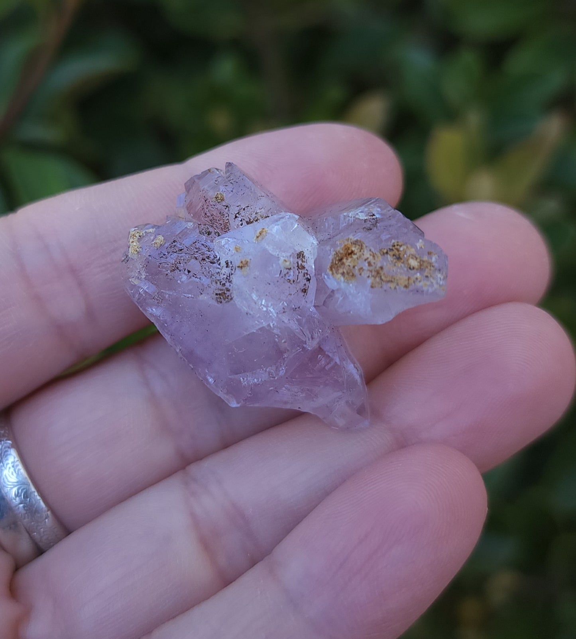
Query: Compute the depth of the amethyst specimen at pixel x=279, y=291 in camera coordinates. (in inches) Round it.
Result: 5 in
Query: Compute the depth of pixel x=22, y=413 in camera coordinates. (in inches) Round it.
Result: 6 in
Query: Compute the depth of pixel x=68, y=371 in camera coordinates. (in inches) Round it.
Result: 6 in
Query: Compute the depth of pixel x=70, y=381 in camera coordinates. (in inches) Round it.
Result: 6 in
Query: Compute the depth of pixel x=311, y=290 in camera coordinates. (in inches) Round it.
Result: 5 in
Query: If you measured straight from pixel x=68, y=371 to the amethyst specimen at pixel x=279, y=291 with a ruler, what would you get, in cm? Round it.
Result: 4 cm
